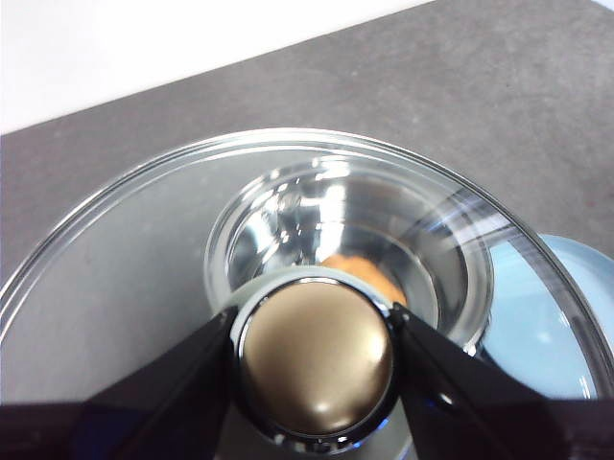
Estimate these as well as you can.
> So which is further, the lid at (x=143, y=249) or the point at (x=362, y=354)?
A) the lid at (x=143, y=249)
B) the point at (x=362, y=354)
A
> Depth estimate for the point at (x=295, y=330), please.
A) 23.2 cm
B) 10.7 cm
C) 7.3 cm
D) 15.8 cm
B
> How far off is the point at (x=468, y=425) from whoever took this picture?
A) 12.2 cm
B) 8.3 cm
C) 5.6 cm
B
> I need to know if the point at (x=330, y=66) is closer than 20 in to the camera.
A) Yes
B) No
B
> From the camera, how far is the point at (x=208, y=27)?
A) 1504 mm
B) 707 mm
B
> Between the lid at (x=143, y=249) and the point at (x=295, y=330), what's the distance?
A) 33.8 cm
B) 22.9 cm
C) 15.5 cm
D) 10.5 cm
D
